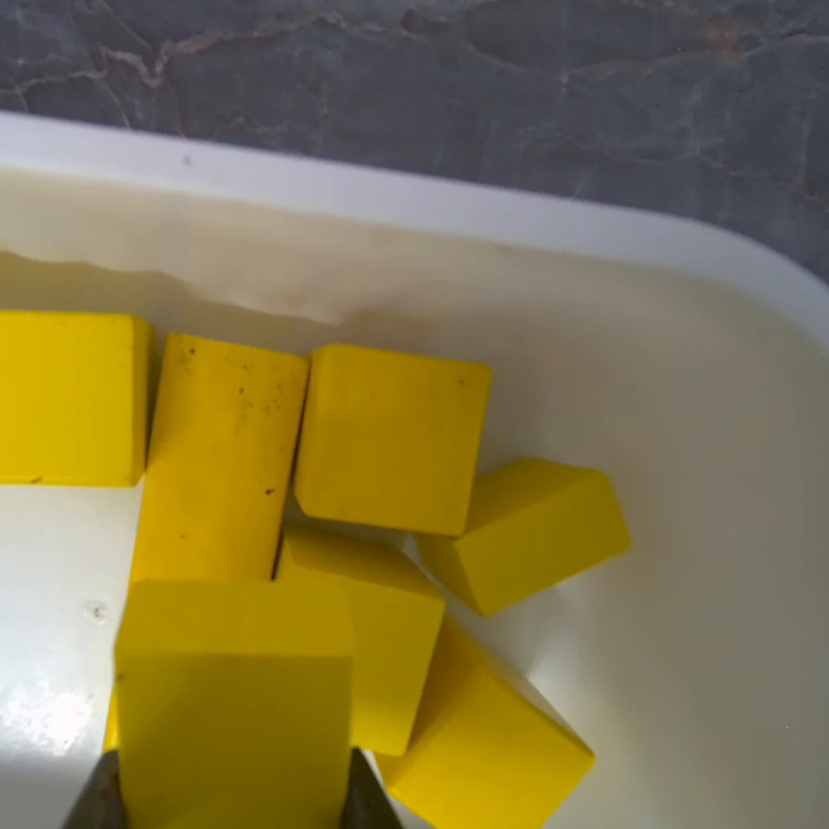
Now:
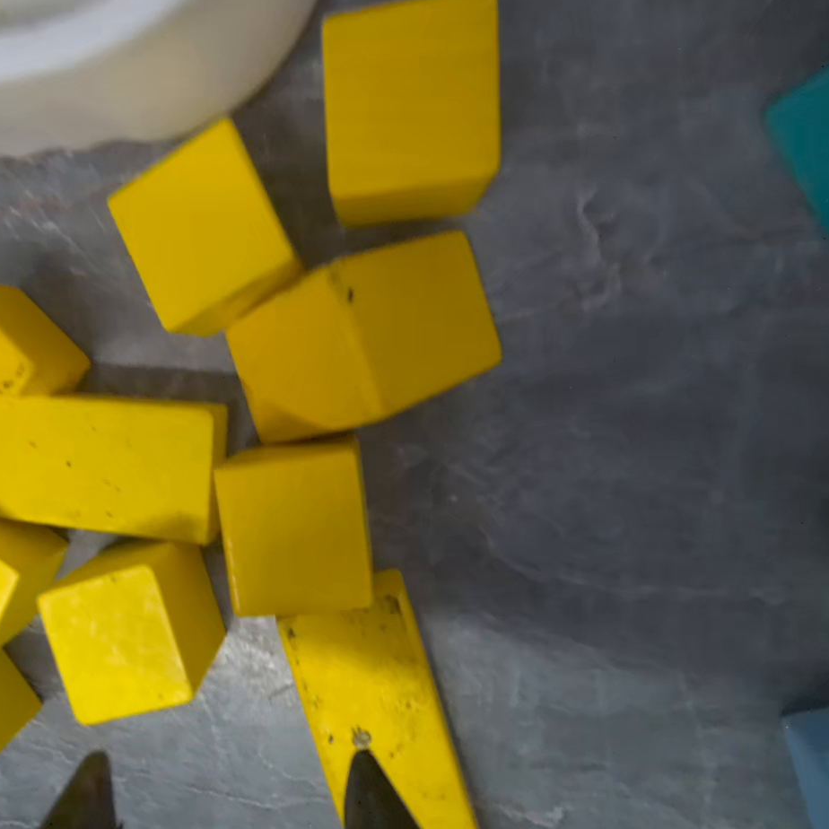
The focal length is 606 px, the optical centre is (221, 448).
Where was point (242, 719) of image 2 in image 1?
out of view
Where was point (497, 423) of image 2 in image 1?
out of view
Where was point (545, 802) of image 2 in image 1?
out of view
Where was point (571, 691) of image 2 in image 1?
out of view
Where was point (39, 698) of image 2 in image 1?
out of view
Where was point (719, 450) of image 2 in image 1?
out of view
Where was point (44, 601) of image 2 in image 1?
out of view
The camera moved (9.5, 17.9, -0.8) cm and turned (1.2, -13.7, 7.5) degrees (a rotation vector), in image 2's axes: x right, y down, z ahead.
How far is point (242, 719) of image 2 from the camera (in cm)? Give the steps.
Same point in image 1: out of view, so can't triangulate
Depth ~ 16.1 cm
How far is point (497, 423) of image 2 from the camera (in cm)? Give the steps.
Same point in image 1: out of view, so can't triangulate
Depth ~ 13.7 cm
